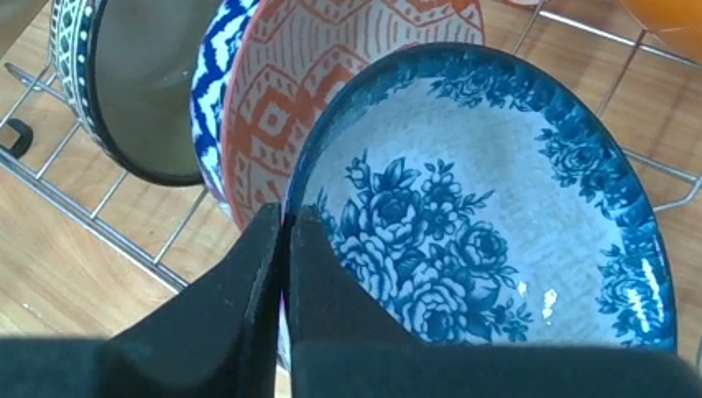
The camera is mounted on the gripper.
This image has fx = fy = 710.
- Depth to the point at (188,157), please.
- 26.7 cm
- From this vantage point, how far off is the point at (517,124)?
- 18.1 cm
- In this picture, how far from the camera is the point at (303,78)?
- 25.6 cm
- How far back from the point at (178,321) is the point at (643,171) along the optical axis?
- 19.7 cm
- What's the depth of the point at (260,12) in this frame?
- 17.5 cm
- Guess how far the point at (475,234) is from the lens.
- 18.0 cm
